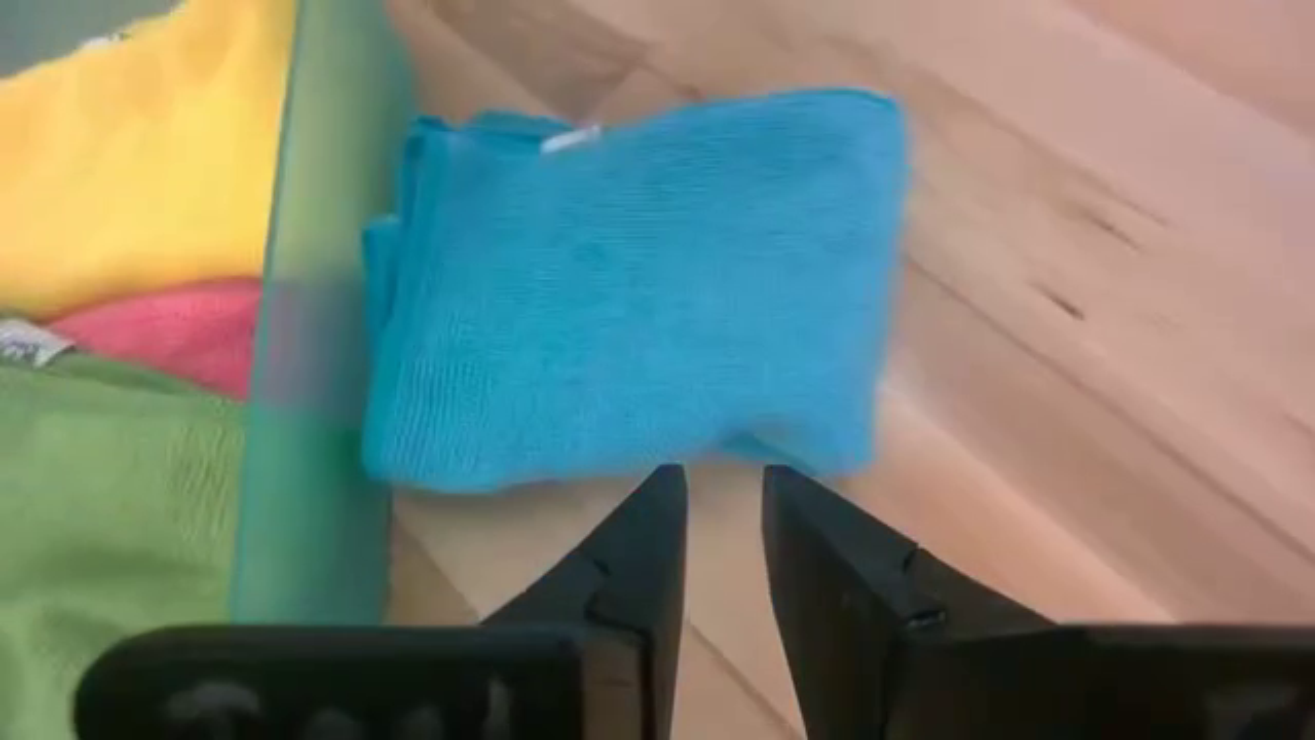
Query: left or right: which way does the pink towel at pixel <179, 329> go to reach the cloth at pixel <627, 284>?
Result: right
Query: In the wrist camera image, does the cloth at pixel <627, 284> need to be moved right or left to be at the green towel at pixel <120, 440>?
Result: left
Query: Is a finger opening of 4 cm wide enough for the cloth at pixel <627, 284>?
Result: no
